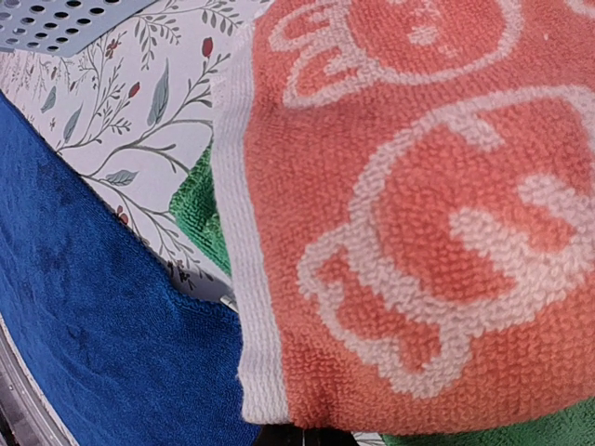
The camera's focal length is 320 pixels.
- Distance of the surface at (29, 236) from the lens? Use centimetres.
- ~20.7 cm
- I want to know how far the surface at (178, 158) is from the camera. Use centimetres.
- ~12.6 cm
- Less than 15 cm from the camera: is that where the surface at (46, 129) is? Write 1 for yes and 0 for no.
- 0
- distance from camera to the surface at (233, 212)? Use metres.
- ~0.077 m
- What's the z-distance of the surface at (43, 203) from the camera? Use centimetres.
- ~19.0 cm
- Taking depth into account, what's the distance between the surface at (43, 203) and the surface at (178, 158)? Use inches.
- ~6.3 in
